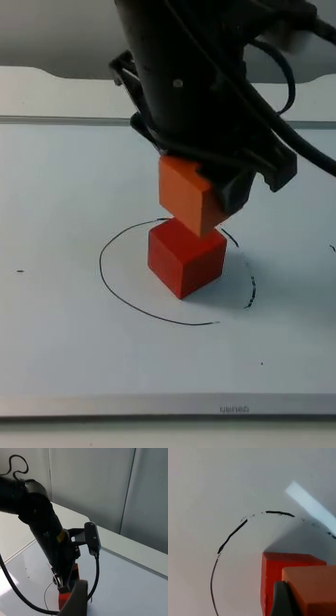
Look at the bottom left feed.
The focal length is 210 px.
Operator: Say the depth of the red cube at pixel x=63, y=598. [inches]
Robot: 20.8 in
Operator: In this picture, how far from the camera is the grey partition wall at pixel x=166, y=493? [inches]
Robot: 28.1 in
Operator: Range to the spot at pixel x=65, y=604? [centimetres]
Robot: 8.8 cm
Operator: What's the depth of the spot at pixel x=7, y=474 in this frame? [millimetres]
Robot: 1150 mm
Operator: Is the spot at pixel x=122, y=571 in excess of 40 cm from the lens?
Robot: yes
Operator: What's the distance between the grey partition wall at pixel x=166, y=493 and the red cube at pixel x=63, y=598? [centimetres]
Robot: 47.3 cm
